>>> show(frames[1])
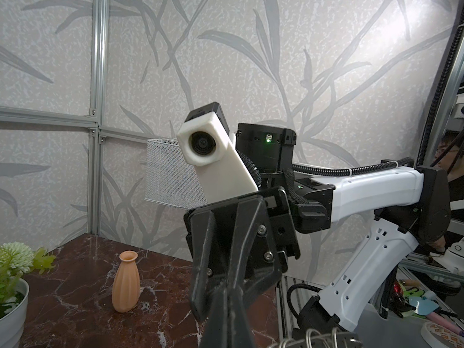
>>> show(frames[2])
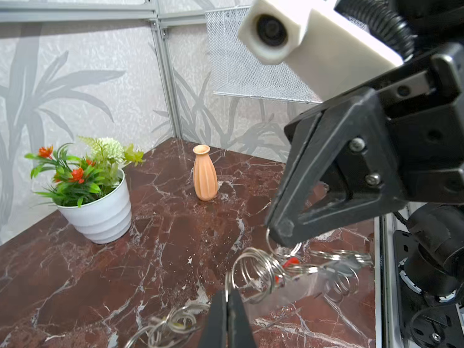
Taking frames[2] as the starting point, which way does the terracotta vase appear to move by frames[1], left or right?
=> left
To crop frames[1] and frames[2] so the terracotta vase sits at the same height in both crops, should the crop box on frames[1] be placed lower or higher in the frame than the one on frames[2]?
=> lower
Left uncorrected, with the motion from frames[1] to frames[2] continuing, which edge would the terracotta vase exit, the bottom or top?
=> top
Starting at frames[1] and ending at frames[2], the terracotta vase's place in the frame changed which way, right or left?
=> right
